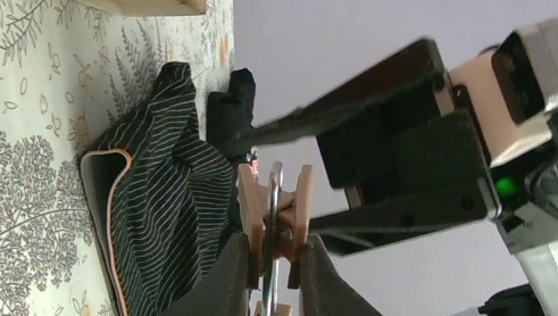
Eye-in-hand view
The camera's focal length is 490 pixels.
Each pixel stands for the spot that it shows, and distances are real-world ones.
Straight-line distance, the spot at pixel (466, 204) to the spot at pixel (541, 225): 5.5 in.
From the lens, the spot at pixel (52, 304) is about 8.6 in away.
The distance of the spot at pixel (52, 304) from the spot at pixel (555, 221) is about 13.0 in.
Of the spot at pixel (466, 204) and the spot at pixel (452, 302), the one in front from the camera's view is the spot at pixel (466, 204).
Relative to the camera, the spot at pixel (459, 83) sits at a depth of 10.8 in.
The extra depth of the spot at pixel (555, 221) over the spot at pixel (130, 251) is 2.2 in.
